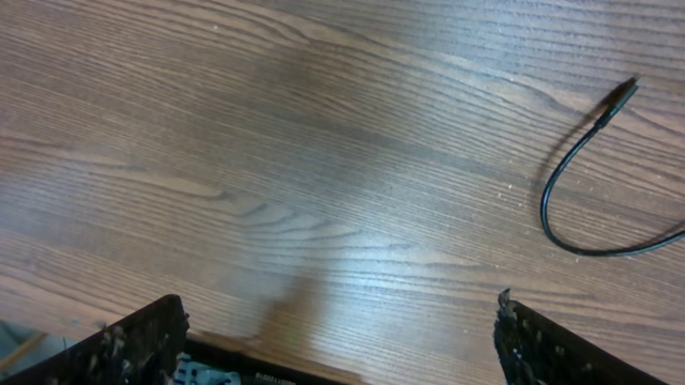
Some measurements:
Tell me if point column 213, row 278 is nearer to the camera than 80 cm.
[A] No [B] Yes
B
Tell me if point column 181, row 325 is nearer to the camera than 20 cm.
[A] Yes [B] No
A
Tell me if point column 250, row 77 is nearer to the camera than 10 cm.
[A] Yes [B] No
B
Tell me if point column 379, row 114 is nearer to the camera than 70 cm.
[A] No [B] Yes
B
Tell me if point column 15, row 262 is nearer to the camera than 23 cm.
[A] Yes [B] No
B
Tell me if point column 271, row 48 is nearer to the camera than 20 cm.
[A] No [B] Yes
A
